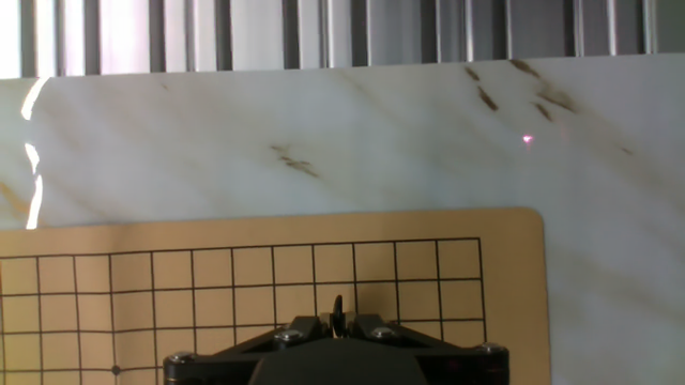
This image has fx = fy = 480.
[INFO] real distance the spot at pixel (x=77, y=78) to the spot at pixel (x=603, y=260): 322 mm
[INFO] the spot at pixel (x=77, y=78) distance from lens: 290 mm
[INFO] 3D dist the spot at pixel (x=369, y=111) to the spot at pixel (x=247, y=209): 91 mm
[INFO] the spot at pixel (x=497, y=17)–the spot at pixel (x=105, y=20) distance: 232 mm
